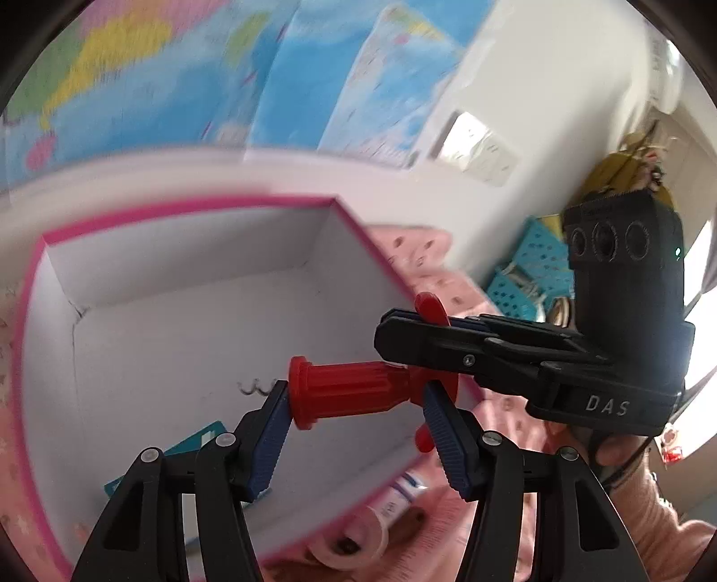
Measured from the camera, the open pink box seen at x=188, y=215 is 185 mm away.
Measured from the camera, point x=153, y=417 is 162 mm away.
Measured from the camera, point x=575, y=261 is 131 mm away.
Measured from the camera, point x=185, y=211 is 180 mm away.
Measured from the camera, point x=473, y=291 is 489 mm away.
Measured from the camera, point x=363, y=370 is 119 mm away.
